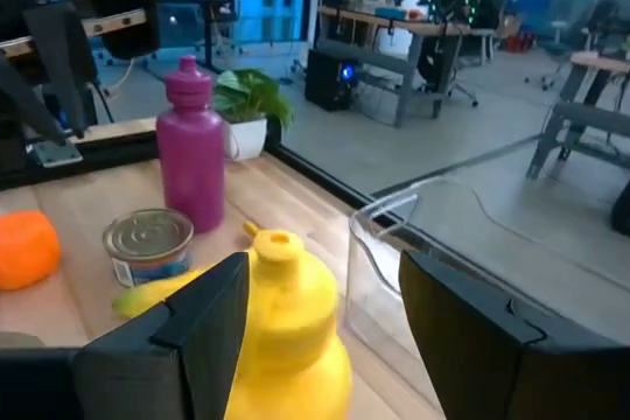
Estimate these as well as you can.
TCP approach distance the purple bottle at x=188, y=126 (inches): 11.8
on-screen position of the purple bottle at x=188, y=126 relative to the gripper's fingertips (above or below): above
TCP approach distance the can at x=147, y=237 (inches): 9.6
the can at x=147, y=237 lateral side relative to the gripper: left
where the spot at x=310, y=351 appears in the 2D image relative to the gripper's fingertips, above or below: below
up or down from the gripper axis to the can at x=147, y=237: down
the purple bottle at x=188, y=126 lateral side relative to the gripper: left
